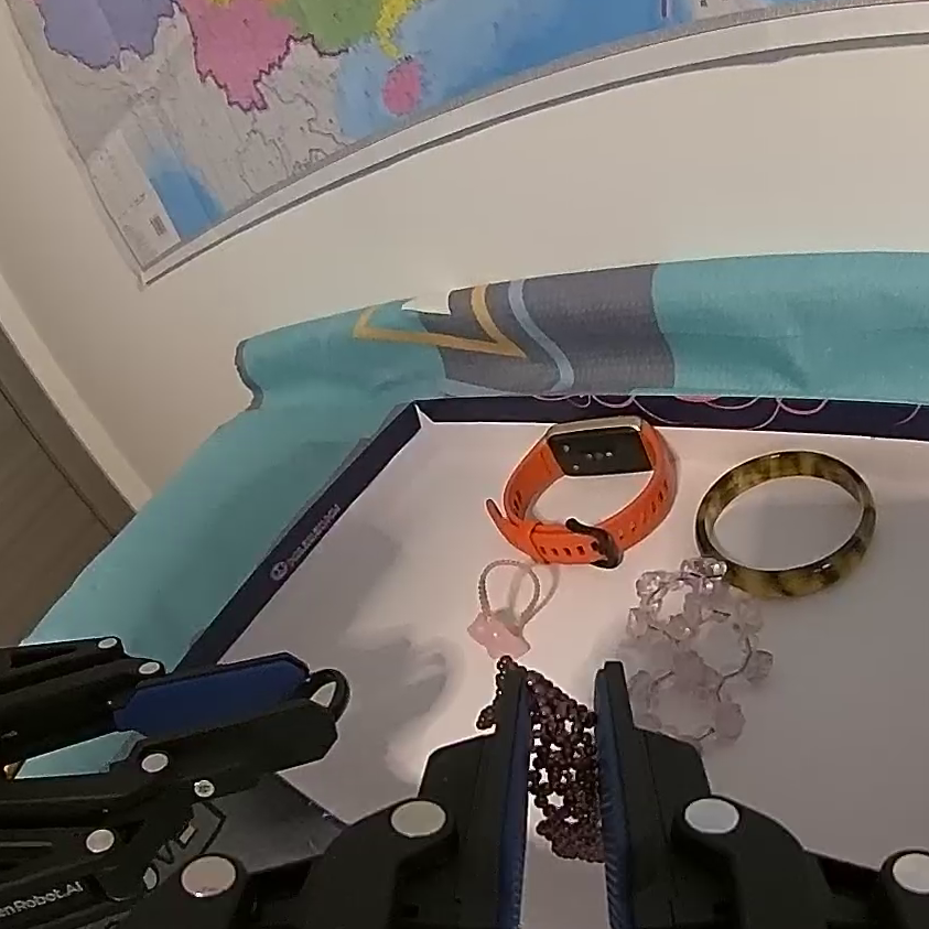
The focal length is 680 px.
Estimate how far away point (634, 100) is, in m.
0.26
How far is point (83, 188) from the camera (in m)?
0.56
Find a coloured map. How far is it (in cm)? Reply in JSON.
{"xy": [292, 7], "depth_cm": 29.1}
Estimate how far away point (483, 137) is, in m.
0.32
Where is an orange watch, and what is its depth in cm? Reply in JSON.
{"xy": [605, 444], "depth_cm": 26.6}
